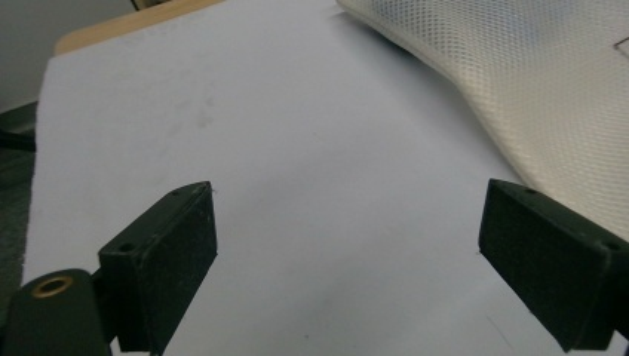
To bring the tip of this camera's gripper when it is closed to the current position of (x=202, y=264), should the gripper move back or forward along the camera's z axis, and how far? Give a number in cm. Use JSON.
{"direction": "back", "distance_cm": 2.5}

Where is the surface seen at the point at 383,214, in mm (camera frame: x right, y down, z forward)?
(37, 19, 172)

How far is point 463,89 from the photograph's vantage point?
0.641 feet

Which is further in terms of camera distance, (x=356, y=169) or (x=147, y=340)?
(x=356, y=169)

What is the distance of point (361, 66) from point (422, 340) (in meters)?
0.193

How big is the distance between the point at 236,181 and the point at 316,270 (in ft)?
0.243

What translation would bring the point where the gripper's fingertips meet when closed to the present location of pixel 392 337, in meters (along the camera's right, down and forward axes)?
(0.024, 0.060, 0.023)

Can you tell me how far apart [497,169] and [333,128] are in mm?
101

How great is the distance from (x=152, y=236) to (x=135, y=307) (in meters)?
0.014

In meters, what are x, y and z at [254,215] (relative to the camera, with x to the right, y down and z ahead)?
(-0.033, 0.021, 0.178)

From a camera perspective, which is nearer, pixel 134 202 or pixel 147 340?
pixel 147 340

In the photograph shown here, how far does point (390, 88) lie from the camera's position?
231 mm

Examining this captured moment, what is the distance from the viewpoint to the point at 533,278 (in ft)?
0.257

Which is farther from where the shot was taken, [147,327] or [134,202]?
[134,202]

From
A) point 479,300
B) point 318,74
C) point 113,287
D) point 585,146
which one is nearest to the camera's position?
point 113,287

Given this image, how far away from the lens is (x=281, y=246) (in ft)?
0.545

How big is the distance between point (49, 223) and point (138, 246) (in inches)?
6.92

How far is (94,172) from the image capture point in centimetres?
20.9

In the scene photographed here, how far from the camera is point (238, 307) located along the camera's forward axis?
0.150m

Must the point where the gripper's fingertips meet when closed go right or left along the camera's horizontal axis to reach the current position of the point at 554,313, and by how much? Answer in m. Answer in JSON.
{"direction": "right", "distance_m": 0.045}

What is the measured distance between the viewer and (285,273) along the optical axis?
0.158m

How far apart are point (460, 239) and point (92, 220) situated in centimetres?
20.4

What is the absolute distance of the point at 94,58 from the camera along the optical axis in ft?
0.965

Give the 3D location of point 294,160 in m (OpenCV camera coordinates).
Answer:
(-0.012, -0.011, 0.199)

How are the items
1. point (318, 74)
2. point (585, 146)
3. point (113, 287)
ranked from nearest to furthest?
point (113, 287)
point (585, 146)
point (318, 74)

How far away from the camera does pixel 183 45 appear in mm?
292

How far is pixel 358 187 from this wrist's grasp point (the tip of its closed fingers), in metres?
0.071
